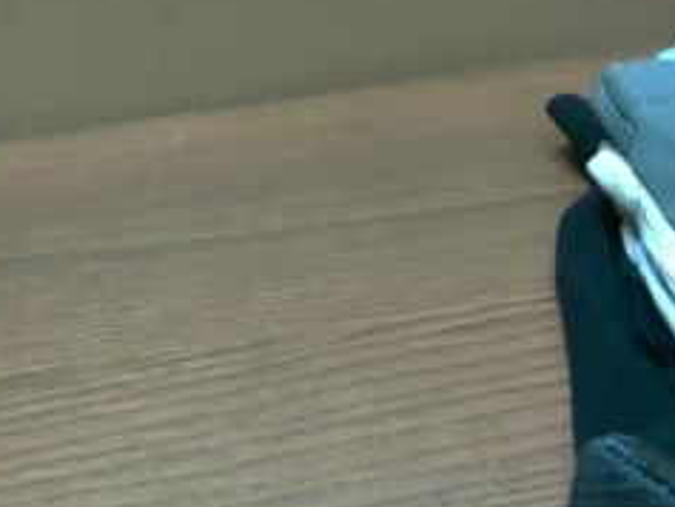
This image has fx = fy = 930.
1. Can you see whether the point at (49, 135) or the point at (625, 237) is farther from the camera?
the point at (49, 135)
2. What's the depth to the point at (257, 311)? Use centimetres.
43.2cm
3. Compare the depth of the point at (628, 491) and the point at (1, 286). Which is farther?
the point at (1, 286)
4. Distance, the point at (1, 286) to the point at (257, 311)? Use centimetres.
13.6cm
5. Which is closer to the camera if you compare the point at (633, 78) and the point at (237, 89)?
the point at (633, 78)
